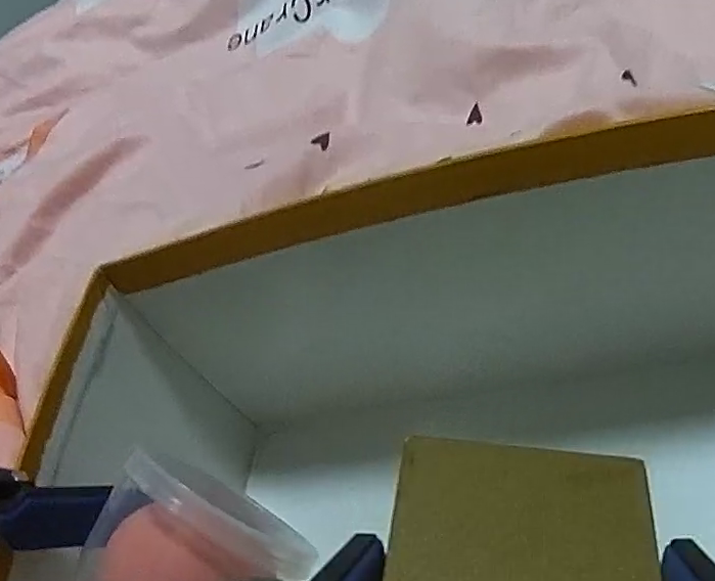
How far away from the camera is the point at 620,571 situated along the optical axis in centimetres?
12.3

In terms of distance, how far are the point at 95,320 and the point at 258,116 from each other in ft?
0.86

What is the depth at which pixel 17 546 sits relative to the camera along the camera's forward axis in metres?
0.19

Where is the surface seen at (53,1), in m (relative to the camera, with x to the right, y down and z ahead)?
(-0.799, -0.731, 1.746)

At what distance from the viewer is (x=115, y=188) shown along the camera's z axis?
0.43 meters

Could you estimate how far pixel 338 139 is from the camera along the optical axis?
0.42 meters

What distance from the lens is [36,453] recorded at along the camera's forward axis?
0.756 ft

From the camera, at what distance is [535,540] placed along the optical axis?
130mm

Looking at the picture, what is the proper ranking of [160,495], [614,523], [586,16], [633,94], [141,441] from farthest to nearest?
1. [586,16]
2. [633,94]
3. [141,441]
4. [160,495]
5. [614,523]

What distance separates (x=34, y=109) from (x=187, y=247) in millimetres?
452

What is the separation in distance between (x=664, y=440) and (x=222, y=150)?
0.30 m

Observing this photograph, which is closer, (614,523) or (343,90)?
(614,523)

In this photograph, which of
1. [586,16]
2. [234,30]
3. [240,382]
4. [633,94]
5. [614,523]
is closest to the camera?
[614,523]

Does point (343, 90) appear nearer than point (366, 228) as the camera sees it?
No

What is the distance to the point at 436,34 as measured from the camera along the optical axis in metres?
0.47

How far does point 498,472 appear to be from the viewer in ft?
0.47

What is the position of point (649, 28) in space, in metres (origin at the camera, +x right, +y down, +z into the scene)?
(0.168, -0.164, 0.422)

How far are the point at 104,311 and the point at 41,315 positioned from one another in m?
0.14

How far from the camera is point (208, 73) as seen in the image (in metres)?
0.58

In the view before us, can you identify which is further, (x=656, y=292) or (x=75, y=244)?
(x=75, y=244)

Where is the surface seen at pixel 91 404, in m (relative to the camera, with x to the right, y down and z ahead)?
(-0.095, 0.037, 0.258)

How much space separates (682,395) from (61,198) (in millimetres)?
388

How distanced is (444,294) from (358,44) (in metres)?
0.32
